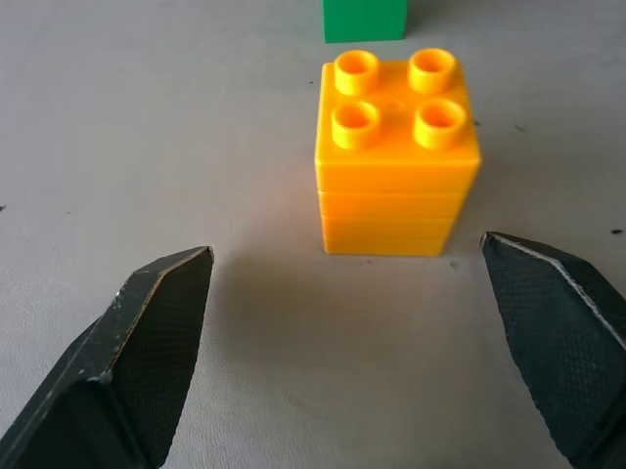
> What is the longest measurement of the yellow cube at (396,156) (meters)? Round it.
roughly 0.05 m
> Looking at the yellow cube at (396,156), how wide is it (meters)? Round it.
roughly 0.03 m
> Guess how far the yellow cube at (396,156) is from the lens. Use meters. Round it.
roughly 0.07 m
